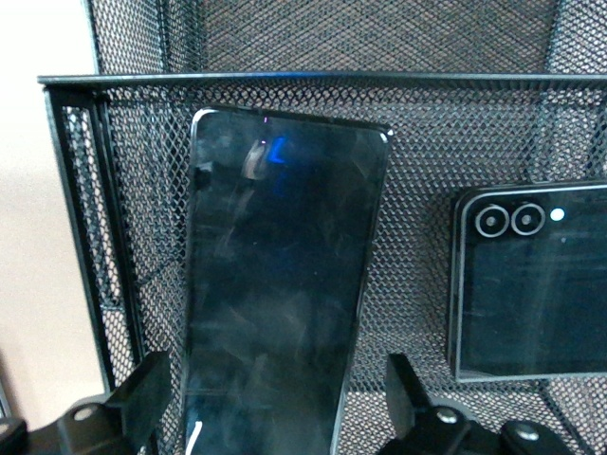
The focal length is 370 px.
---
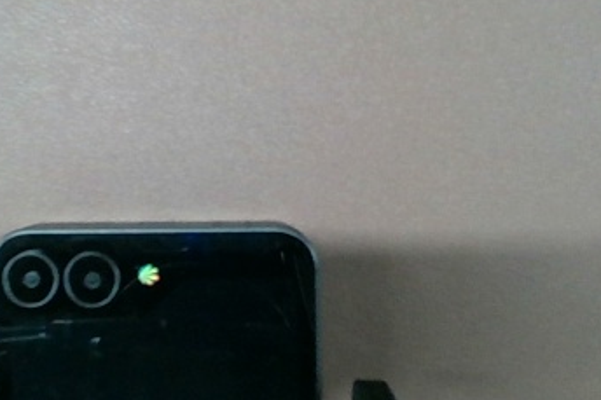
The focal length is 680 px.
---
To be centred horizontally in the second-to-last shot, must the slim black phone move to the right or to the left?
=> Left
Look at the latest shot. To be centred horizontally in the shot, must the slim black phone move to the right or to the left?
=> Right
